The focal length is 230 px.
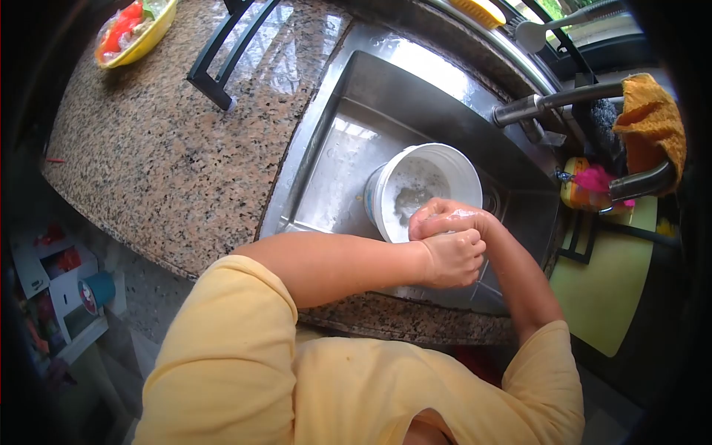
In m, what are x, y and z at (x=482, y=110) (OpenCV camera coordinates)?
(0.263, -0.228, 0.361)

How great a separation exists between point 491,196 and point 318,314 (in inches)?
24.98

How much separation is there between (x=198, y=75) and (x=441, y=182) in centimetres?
50.0

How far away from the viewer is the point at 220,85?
0.23 metres

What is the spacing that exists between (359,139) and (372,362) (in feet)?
1.59

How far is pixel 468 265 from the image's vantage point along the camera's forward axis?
269 mm

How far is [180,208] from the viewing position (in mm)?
292

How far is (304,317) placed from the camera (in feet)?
1.17

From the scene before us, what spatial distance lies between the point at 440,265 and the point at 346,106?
0.45 meters

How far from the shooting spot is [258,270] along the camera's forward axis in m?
0.16

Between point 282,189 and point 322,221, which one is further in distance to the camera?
point 322,221

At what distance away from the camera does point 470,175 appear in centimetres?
40.0

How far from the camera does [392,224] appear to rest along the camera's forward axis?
48.4 cm

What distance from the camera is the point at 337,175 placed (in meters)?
0.53

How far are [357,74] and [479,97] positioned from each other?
0.26 metres

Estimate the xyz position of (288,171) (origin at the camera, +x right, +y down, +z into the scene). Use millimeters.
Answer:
(-93, -76, 318)

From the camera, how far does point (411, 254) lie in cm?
26.7

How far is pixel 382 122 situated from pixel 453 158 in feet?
0.76

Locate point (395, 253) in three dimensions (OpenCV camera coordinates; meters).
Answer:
(0.049, 0.034, 0.252)
